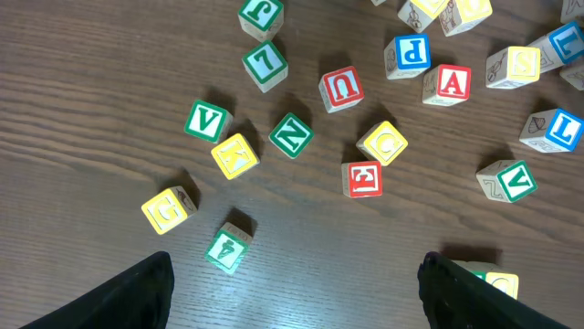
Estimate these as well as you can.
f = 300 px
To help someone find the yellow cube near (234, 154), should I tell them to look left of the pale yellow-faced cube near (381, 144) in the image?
yes
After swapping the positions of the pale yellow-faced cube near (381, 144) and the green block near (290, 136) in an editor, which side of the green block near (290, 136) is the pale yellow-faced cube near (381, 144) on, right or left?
left
